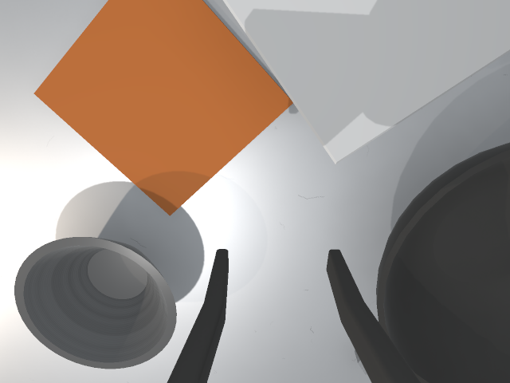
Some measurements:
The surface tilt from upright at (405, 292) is 44 deg.
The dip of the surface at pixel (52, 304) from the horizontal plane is 57 deg.
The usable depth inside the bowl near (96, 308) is 3cm.
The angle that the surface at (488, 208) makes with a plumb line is 90 deg.
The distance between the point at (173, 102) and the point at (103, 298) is 13cm.
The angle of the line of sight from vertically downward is 22 deg.
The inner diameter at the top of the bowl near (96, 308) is 8cm.
